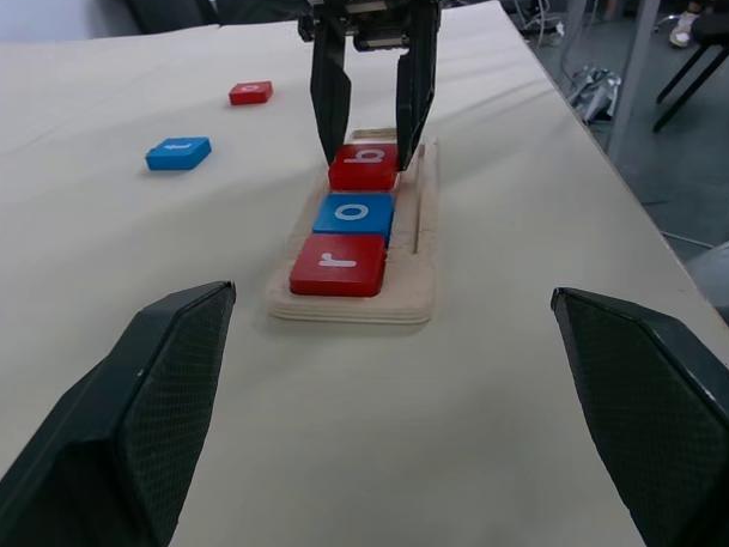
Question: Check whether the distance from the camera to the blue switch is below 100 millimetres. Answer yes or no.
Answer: I don't see a blue switch.

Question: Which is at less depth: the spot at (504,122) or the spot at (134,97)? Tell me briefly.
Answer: I'd say the spot at (504,122).

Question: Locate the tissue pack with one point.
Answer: I don't see a tissue pack.

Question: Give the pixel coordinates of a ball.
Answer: I'd need a view that shows the ball, and this one doesn't.

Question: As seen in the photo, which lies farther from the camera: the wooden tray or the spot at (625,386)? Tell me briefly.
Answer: That's the wooden tray.

